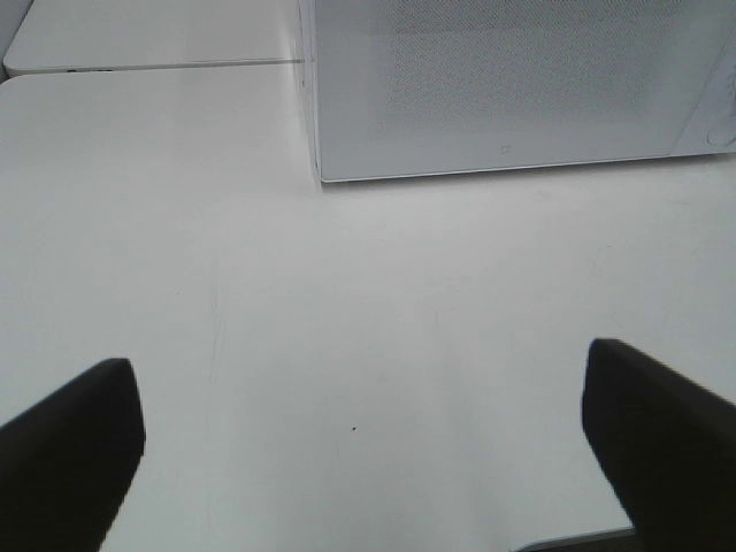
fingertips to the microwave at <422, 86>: 392 mm.
